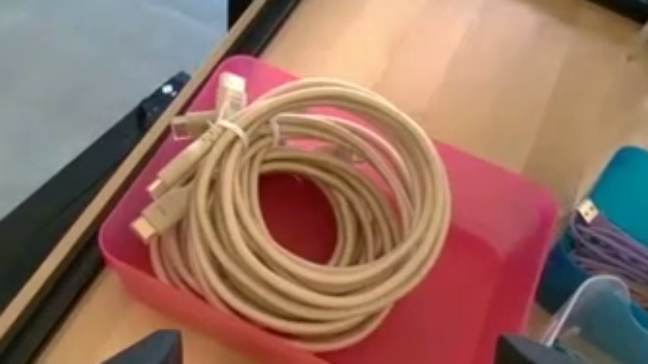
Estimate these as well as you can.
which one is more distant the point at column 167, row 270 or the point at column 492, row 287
The point at column 492, row 287.
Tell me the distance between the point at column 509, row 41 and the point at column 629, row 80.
11.9 cm.
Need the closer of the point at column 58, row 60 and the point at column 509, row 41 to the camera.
The point at column 509, row 41.
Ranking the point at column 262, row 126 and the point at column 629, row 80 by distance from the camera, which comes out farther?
The point at column 629, row 80.
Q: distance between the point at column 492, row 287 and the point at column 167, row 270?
23.5 cm.
